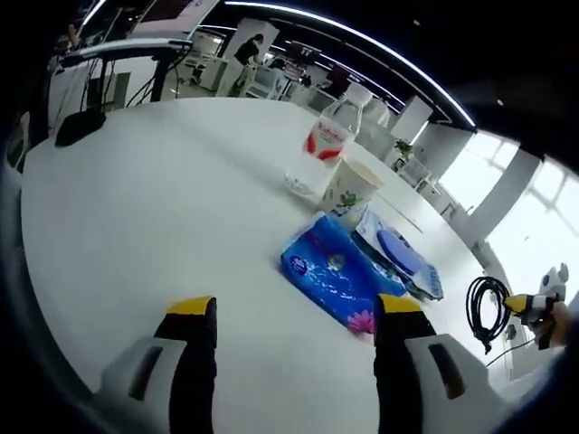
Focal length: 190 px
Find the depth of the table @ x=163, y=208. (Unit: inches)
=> 5.9 in.
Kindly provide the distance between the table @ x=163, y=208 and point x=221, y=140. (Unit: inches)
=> 7.2 in.
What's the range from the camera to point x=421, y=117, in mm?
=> 4090 mm.
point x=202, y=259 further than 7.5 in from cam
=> No.
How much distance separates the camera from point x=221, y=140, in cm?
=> 29.0 cm.
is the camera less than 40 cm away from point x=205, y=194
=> Yes.
